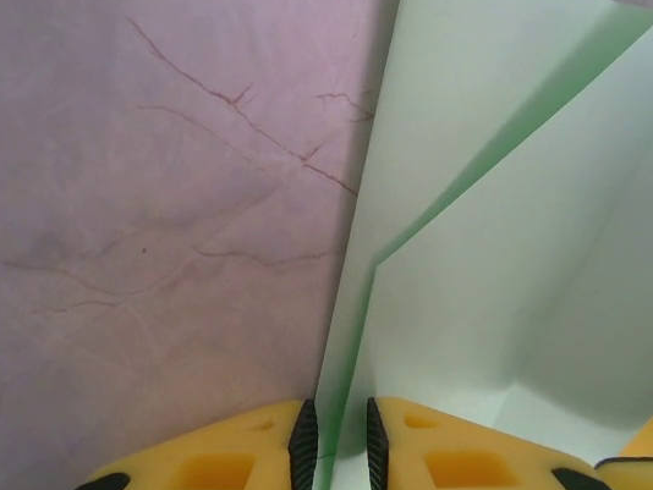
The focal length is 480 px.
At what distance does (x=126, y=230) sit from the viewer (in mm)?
65

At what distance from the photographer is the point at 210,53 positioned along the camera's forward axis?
64 mm

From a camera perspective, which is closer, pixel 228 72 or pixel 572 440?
pixel 228 72

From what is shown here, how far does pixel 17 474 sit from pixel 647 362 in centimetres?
13.8

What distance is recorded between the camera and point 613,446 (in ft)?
0.41

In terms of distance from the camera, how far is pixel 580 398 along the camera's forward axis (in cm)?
12.0

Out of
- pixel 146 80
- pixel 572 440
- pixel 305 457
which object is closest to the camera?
pixel 146 80

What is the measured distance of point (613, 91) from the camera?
9.9 cm

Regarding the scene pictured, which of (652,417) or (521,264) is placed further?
(652,417)

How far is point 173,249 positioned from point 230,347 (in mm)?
20

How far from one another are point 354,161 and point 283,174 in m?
0.01

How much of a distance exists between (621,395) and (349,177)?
3.84 inches

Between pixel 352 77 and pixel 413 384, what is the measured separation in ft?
0.20

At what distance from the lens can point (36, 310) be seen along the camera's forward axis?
61 millimetres

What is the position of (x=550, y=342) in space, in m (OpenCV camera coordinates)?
(0.053, 0.023, 0.113)

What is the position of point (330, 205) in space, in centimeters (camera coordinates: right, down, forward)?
(0.1, -0.7, 8.2)

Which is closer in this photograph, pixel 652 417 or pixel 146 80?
pixel 146 80

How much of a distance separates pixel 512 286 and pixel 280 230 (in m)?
0.05

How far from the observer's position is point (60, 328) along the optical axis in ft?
0.21

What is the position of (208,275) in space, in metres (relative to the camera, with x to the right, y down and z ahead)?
(-0.018, 0.005, 0.073)

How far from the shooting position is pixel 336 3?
7.2 centimetres

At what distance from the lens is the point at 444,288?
9.3 cm

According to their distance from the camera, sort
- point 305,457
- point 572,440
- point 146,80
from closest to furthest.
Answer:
point 146,80 < point 305,457 < point 572,440
